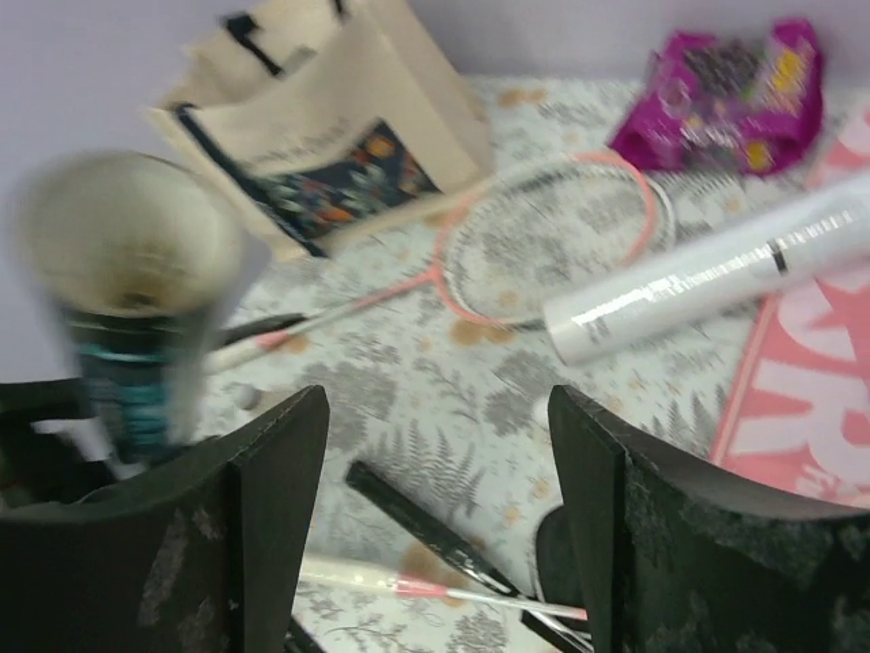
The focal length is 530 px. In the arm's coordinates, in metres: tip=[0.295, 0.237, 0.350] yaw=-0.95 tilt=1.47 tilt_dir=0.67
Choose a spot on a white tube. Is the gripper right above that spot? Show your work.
White tube: pixel (813, 231)
Where the gripper would land: (643, 575)
Offset right in the image ≈ 0.180 m
Offset up in the image ≈ 0.211 m
Image right, in the arm's axes = (cos(yaw), sin(yaw)) = (cos(-0.95), sin(-0.95)) = (0.582, -0.813)
Image up, in the arm's axes = (-sin(yaw), cos(yaw)) = (0.813, 0.582)
Move = offset right * image right + offset up * image up = 0.180 * (0.582, -0.813) + 0.211 * (0.813, 0.582) = (0.276, -0.024) m
Target = tip + move = (0.295, 0.237) + (0.276, -0.024) = (0.571, 0.213) m
Distance to move = sqrt(0.276^2 + (-0.024)^2) = 0.277 m
Lined up (within 0.02 m)? 0.277 >= 0.02, so no
